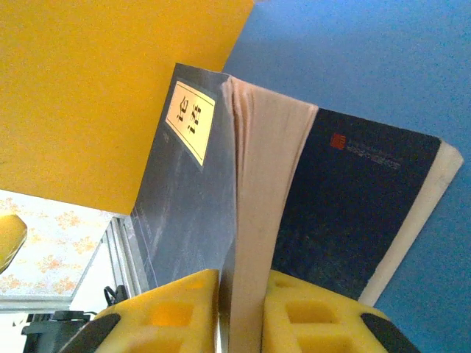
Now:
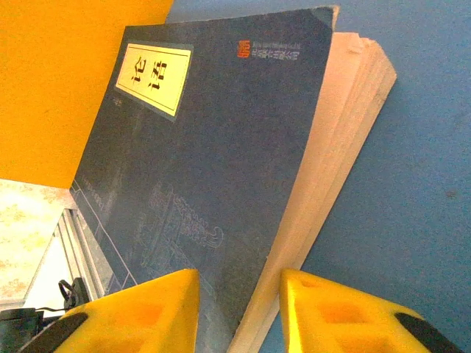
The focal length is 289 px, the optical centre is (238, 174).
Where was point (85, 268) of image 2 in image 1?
[128, 277]
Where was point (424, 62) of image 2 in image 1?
out of view
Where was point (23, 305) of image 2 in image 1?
[71, 304]
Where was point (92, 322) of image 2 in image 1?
on the gripper
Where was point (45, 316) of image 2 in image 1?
[90, 319]
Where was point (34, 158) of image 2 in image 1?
[101, 187]
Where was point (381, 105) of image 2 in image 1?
[444, 187]
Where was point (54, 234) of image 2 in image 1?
[101, 240]
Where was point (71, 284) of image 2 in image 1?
[114, 290]
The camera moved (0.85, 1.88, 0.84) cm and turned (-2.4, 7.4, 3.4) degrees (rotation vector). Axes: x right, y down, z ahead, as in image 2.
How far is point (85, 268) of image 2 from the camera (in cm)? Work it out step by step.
Same point in image 1: (128, 277)
Lens distortion: small
Corrected for the turn = (128, 277) rotated by (2.4, -7.4, -3.4) degrees = (91, 277)
Disparity in y = 277 - 268 = 9 px, too small to triangulate
Estimated depth ≈ 55.0 cm
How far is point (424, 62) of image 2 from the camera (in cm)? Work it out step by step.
Same point in image 1: out of view, so can't triangulate
Estimated depth ≈ 8.9 cm
